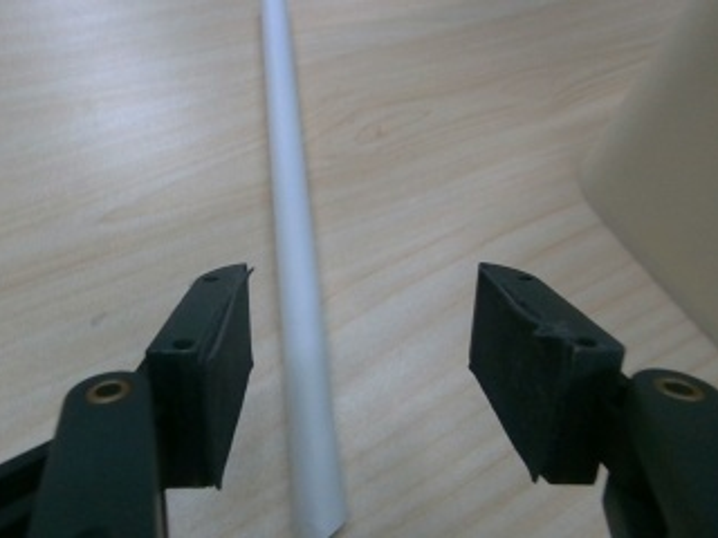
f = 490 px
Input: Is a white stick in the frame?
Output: yes
